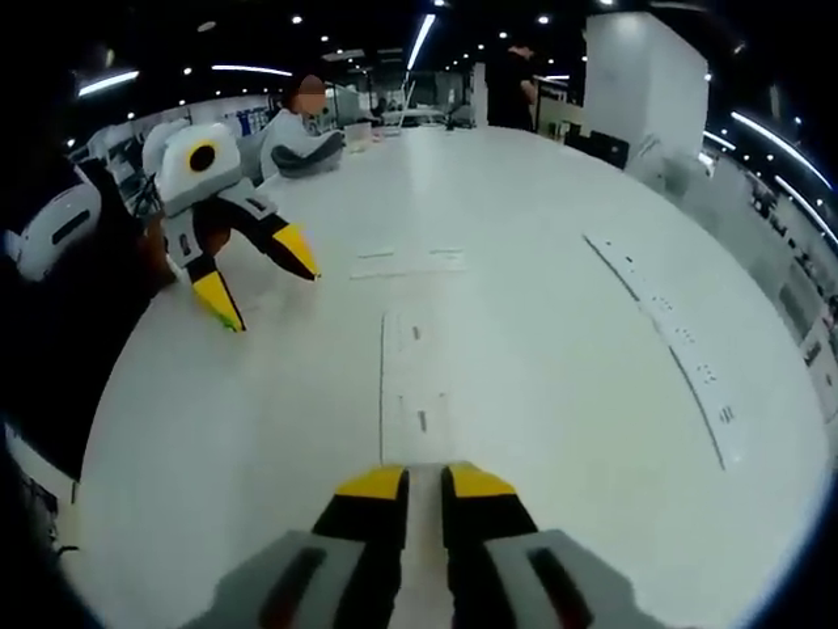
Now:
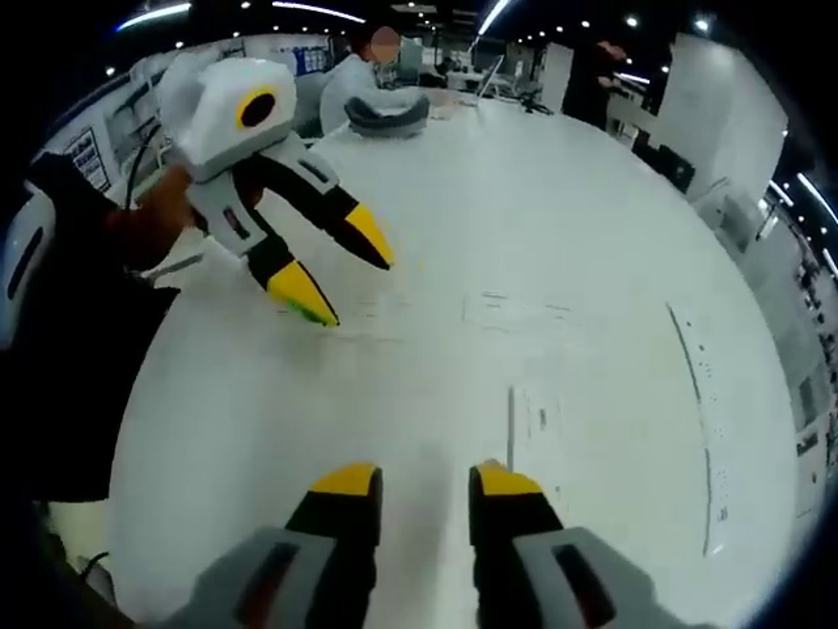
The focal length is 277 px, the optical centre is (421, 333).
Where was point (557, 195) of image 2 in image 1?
[459, 182]
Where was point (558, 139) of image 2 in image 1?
[474, 145]
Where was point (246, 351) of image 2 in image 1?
[186, 338]
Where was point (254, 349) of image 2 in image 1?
[191, 335]
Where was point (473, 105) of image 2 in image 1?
[395, 135]
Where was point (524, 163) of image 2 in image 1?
[432, 166]
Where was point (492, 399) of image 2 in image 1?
[373, 327]
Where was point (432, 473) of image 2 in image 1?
[314, 395]
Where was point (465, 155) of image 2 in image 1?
[376, 172]
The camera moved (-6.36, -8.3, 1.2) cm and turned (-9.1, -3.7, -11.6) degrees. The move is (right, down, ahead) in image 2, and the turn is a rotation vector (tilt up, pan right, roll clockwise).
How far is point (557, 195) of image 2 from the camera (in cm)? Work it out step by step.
Match in image 1: (459, 182)
Lens distortion: too large to triangulate
Depth by eye ~ 34.9 cm
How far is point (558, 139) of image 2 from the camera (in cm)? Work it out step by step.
Match in image 1: (474, 145)
Lens distortion: too large to triangulate
Depth by eye ~ 59.6 cm
